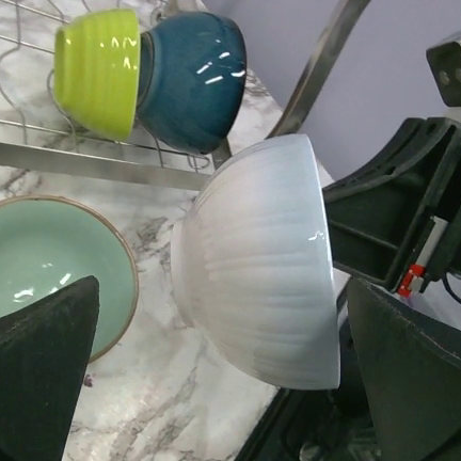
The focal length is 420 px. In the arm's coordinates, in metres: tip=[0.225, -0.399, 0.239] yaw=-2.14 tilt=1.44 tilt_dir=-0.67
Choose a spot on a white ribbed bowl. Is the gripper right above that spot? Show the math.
White ribbed bowl: pixel (251, 247)
Going straight down, the gripper lands at: (52, 385)
Offset right in the image ≈ 0.004 m
Offset up in the image ≈ 0.014 m
Image right, in the arm's axes = (cos(yaw), sin(yaw)) = (cos(-2.14), sin(-2.14)) = (-0.539, -0.842)
Image up, in the arm's axes = (-sin(yaw), cos(yaw)) = (0.842, -0.539)
Move = offset right × image right + offset up × image up = 0.004 × (-0.539, -0.842) + 0.014 × (0.842, -0.539) = (0.010, -0.011) m
Target = tip + move = (0.225, -0.399) + (0.010, -0.011) = (0.235, -0.410) m
Distance to move = √(0.010² + (-0.011)²) = 0.015 m
Lined up (within 0.02 m)? 0.015 < 0.02, so yes
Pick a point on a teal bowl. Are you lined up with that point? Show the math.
Teal bowl: pixel (26, 247)
Going straight down, the gripper lands at: (52, 385)
Offset right in the image ≈ -0.046 m
Offset up in the image ≈ 0.088 m
Image right, in the arm's axes = (cos(yaw), sin(yaw)) = (cos(-2.14), sin(-2.14)) = (-0.539, -0.842)
Image up, in the arm's axes = (-sin(yaw), cos(yaw)) = (0.842, -0.539)
Move = offset right × image right + offset up × image up = -0.046 × (-0.539, -0.842) + 0.088 × (0.842, -0.539) = (0.099, -0.009) m
Target = tip + move = (0.225, -0.399) + (0.099, -0.009) = (0.324, -0.408) m
Distance to move = √(0.099² + (-0.009)²) = 0.099 m
Lined up (within 0.02 m)? 0.099 ≥ 0.02, so no
